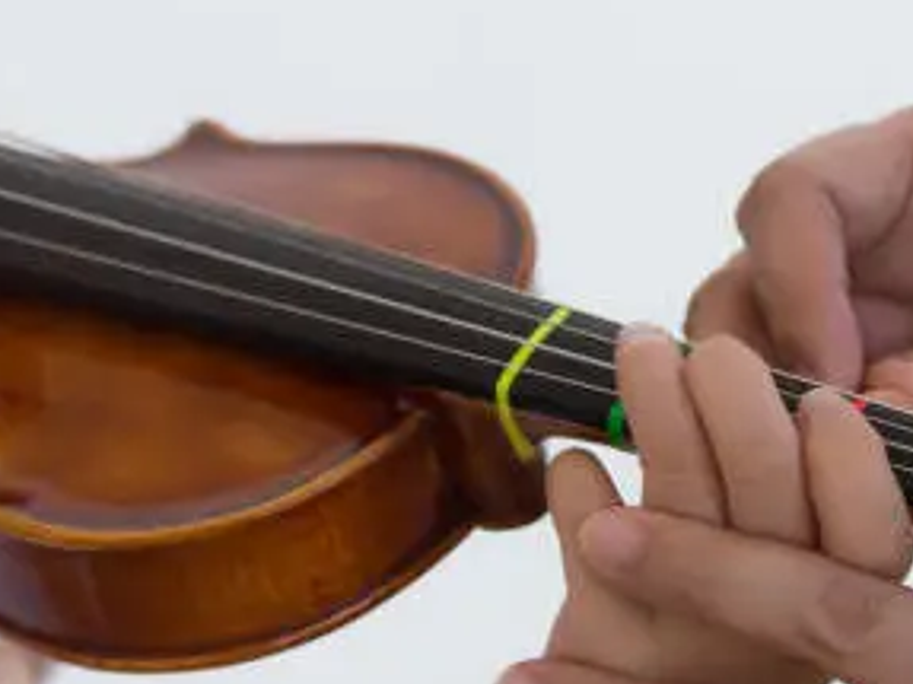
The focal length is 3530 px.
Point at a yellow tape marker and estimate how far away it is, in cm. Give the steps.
Position in the image: (510, 383)
Opposite edges: (516, 456), (558, 307)
Apparent size = sqrt((558 - 516)^2 + (456 - 307)^2) = 155 px
True size: about 2.9 cm
Distance from the camera = focal length * true size / apparent size = 3530 * 2.9 / 155 = 66.0 cm
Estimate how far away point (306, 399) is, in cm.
67.2
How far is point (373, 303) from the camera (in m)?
0.675
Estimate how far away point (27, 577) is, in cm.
65.6
